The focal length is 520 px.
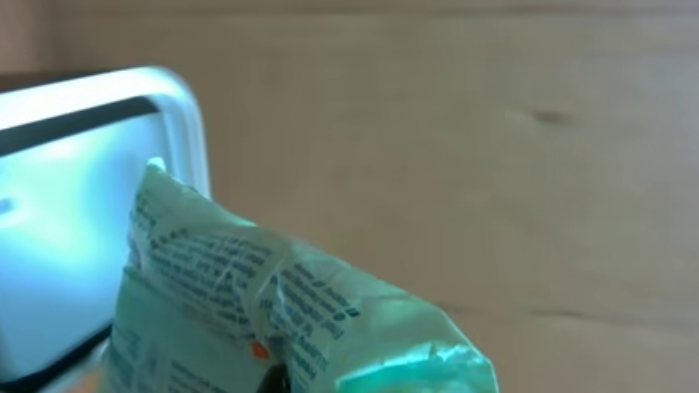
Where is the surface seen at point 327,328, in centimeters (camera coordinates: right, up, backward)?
(-0.4, -2.2, -8.5)

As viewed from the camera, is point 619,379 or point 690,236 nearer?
point 690,236

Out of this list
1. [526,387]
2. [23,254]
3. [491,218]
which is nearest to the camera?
[23,254]

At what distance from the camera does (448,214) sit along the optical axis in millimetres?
256

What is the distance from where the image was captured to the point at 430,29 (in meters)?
0.231

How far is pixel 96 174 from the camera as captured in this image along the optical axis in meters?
0.143

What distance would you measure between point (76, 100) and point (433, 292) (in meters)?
0.193

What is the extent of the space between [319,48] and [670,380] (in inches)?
9.52

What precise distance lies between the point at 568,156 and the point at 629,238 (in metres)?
0.050

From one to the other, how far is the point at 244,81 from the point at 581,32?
0.149 m

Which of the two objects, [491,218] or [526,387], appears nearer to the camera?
[491,218]

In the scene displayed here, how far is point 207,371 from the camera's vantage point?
0.341 feet

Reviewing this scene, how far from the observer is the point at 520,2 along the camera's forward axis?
0.735 ft

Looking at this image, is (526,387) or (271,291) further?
(526,387)

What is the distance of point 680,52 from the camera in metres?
0.224

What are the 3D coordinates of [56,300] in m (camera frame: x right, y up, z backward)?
(-0.079, -0.028, -0.136)

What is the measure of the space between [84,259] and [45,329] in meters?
0.021

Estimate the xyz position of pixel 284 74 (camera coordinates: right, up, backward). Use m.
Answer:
(-0.031, 0.057, -0.242)

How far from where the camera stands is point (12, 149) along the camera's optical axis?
0.393 feet

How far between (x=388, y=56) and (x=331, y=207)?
0.077 metres

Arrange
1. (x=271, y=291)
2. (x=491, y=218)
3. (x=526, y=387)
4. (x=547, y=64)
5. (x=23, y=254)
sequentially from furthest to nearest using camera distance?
(x=526, y=387) > (x=491, y=218) > (x=547, y=64) > (x=23, y=254) > (x=271, y=291)

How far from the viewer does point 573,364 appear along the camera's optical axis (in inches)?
10.79

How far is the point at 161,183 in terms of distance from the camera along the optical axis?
121mm
